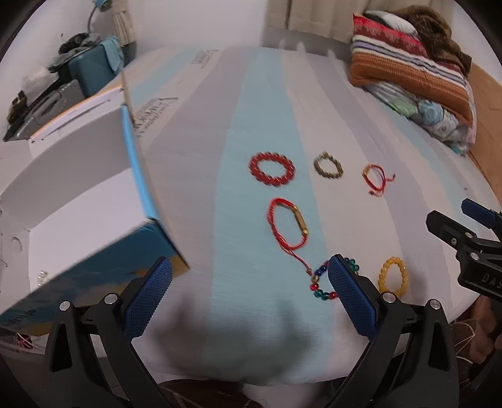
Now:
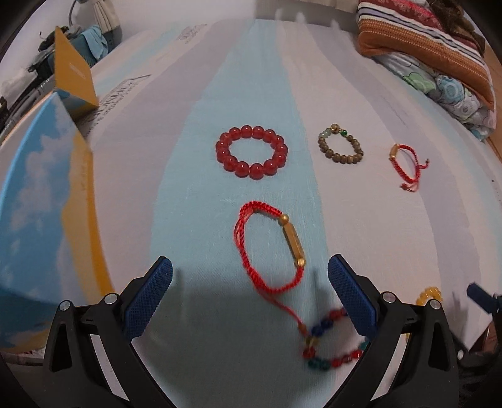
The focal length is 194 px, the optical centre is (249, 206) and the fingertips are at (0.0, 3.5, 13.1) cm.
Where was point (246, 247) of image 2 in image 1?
[274, 222]
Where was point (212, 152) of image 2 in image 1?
[247, 168]
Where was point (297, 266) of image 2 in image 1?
[303, 234]
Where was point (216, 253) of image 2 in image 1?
[256, 225]
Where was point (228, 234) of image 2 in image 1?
[263, 215]
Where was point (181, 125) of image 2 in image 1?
[220, 148]
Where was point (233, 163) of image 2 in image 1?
[261, 176]
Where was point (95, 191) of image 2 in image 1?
[156, 189]
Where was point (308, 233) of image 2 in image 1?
[309, 218]
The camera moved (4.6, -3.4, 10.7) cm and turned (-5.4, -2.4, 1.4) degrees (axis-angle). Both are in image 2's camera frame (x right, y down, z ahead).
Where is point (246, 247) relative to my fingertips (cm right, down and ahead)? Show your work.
In image 1: (274, 222)
Lens distortion: small
Corrected for the turn = (274, 222) rotated by (5.4, 2.4, -1.4) degrees = (282, 203)
Shift in y = 203 − 247 = -44 px
Pixels from centre = 203 − 206 = -3 px
Depth = (focal length × move down − pixels from centre × move ahead) ÷ shift = (194 × (-3.4) − (-3) × 10.7) ÷ (-44) = (-659.6 − (-32.1)) ÷ (-44) = -627.5 ÷ (-44) = 14.3 cm
Right of the camera = (x − centre x) × depth ÷ focal length = (246 − 249) × 14.3 ÷ 194 = -0.2 cm
Down from the camera = (y − centre y) × depth ÷ focal length = (247 − 206) × 14.3 ÷ 194 = 3.0 cm
From the fingertips = (right, down, depth) − fingertips = (-0.2, 3.0, 14.3) − (0.0, 3.5, 13.1) = (-0.2, -0.5, 1.2) cm
Between the fingers? maybe
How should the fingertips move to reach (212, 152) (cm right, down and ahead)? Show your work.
In image 1: (247, 168)
Lens distortion: small
Corrected for the turn = (247, 168) rotated by (5.4, 2.4, -1.4) degrees = (254, 149)
Shift in x = 254 − 212 = 42 px
Pixels from centre = 254 − 249 = 5 px
Depth = (focal length × move right − pixels from centre × move ahead) ÷ shift = (194 × 4.6 − 5 × 10.7) ÷ 42 = (892.4 − 53.5) ÷ 42 = 838.9 ÷ 42 = 20.0 cm
Right of the camera ≈ -4.0 cm
Down from the camera ≈ -5.9 cm
From the fingertips = (right, down, depth) − fingertips = (-4.0, -5.9, 20.0) − (0.0, 3.5, 13.1) = (-4.0, -9.4, 6.9) cm
Between the fingers? no
